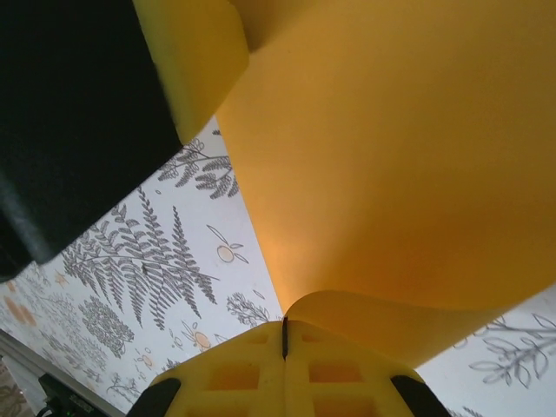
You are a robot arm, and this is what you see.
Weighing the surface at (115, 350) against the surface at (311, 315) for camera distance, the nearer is the surface at (311, 315).
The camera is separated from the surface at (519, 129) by 0.071 m.
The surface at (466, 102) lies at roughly 0.074 m from the camera.
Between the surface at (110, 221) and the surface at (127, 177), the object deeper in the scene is the surface at (110, 221).
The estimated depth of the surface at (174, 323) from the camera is 0.189 m.
